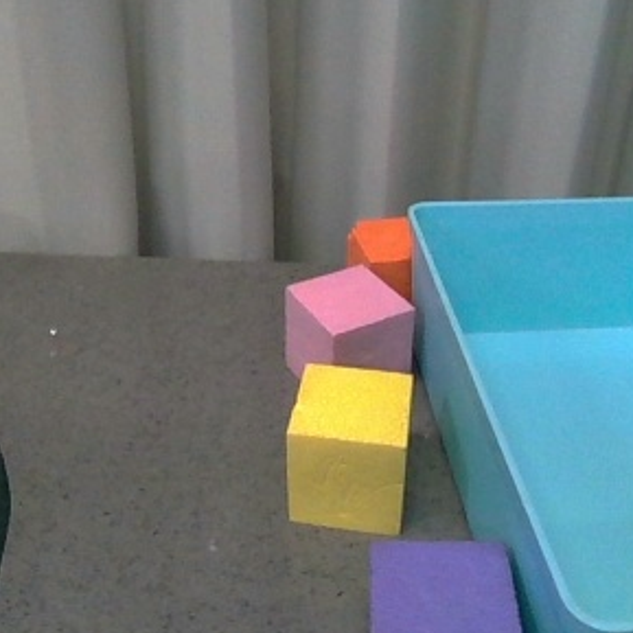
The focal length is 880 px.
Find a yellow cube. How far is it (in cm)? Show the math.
Pixel: (351, 417)
Edges: (340, 525), (353, 368)
Span in pixels = sqrt((353 - 340)**2 + (525 - 368)**2) = 158 px
True span ~ 8.3 cm
Depth = focal length * true span / span in pixels = 880 * 8.3 / 158 = 46.2 cm
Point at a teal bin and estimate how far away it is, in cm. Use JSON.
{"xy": [610, 344], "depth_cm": 60.3}
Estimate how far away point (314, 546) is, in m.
0.452
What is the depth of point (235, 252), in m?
0.709
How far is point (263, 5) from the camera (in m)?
0.619
